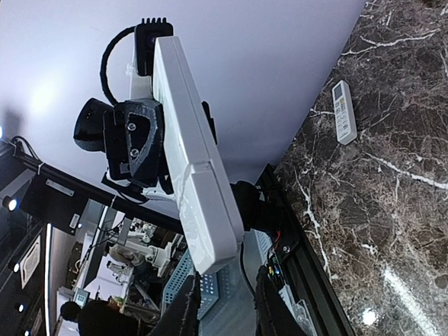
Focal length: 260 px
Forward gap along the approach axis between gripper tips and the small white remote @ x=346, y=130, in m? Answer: 0.340 m
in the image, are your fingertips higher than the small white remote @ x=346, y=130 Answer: No
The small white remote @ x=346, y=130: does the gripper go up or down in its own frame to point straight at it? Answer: Down
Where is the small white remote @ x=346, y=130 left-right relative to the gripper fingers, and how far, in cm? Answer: Right by 20.9 cm
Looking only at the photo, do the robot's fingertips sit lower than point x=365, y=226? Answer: Yes
